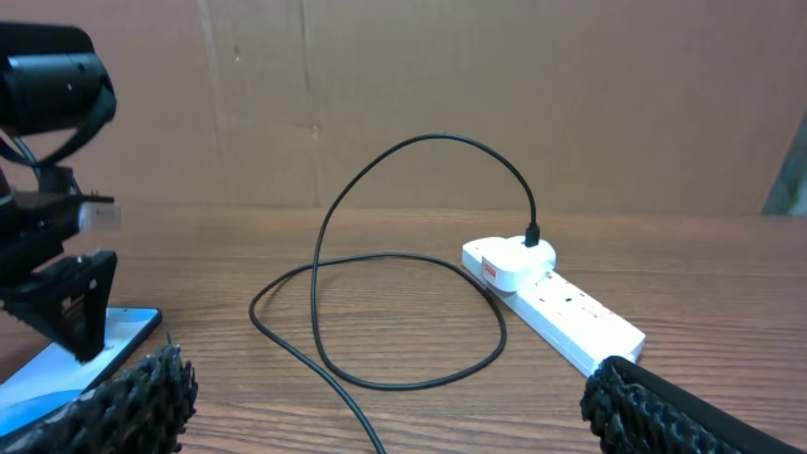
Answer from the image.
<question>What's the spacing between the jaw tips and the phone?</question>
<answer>Roughly 369 mm.</answer>
